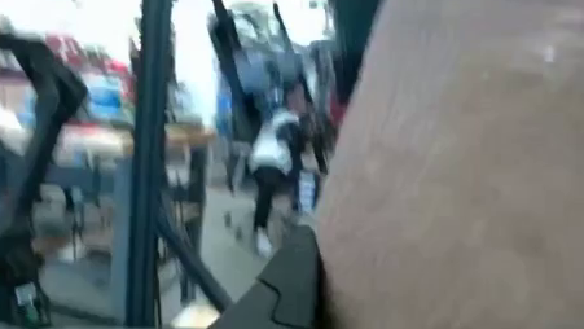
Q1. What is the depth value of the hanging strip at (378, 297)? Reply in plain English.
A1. The hanging strip at (378, 297) has a depth from the camera of 68 mm.

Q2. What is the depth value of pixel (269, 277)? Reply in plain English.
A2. Pixel (269, 277) has a depth from the camera of 73 mm.

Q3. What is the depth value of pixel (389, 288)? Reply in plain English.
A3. Pixel (389, 288) has a depth from the camera of 69 mm.

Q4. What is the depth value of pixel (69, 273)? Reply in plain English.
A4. Pixel (69, 273) has a depth from the camera of 1790 mm.

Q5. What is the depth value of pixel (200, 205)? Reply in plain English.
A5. Pixel (200, 205) has a depth from the camera of 1875 mm.

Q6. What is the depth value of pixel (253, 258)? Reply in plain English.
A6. Pixel (253, 258) has a depth from the camera of 2887 mm.

